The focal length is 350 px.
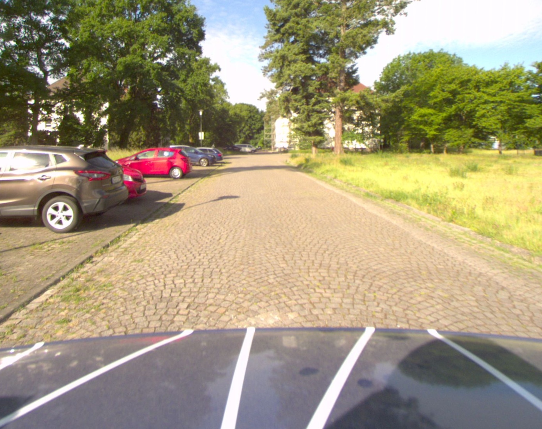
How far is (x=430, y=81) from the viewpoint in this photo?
43.3m

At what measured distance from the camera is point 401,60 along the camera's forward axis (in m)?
60.2

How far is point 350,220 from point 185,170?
1045cm

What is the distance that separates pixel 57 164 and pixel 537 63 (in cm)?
3931

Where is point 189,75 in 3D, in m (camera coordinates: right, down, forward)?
(-12.21, -20.24, 48.60)

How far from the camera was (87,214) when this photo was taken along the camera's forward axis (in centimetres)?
630

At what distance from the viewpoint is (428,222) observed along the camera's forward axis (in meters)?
7.76

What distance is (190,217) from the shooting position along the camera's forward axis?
27.1 feet

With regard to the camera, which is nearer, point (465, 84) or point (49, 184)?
point (49, 184)

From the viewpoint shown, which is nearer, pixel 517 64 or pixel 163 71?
pixel 517 64

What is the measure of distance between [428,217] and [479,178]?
10.0 meters

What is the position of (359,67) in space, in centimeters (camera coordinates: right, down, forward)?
(991, -1652, 3831)

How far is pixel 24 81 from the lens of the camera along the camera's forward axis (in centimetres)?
2973

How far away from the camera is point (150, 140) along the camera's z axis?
208ft

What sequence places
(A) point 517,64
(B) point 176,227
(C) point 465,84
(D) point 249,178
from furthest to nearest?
1. (C) point 465,84
2. (A) point 517,64
3. (D) point 249,178
4. (B) point 176,227

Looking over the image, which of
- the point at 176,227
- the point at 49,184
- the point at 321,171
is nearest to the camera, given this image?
the point at 49,184

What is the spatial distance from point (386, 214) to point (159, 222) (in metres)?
5.47

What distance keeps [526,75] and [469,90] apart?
8.59m

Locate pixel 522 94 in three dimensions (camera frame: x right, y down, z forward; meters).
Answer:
(22.59, -10.91, 31.76)

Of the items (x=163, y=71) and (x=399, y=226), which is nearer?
(x=399, y=226)

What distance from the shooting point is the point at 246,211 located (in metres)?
8.68

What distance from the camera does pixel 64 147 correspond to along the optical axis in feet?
136

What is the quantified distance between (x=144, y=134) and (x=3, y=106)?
31.7 metres
